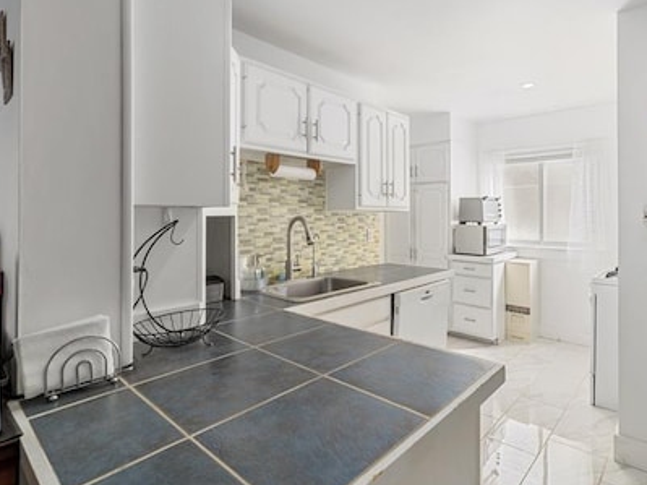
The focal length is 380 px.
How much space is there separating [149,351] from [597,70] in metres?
3.32

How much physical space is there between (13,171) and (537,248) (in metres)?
4.22

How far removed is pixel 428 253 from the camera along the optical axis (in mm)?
4140

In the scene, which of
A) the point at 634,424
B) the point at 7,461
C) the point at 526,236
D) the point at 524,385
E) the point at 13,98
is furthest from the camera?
the point at 526,236

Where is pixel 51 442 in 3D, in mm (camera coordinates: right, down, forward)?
(-483, 366, 851)

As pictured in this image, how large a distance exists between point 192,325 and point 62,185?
72cm

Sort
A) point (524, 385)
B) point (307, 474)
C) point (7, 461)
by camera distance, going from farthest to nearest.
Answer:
point (524, 385) > point (7, 461) > point (307, 474)

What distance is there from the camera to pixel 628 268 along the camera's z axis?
5.75 ft

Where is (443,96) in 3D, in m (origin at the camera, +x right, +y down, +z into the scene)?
(1.17, -1.40, 3.39)

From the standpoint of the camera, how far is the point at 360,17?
209 centimetres

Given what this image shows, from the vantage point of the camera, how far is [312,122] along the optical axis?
2.42 m

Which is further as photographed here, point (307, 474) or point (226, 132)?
point (226, 132)

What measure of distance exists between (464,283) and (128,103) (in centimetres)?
355

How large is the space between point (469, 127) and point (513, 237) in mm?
1417

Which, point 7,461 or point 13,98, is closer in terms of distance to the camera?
point 7,461

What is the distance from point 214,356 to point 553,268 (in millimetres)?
3783

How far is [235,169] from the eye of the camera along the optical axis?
1.90m

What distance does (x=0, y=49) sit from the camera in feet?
4.12

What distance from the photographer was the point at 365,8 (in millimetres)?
1994

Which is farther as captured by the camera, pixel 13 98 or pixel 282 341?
pixel 282 341

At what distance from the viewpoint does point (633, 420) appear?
1.78 m

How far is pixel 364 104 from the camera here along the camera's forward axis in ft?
8.99

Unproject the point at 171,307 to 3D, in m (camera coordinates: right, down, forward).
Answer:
(-0.59, 0.26, 1.77)
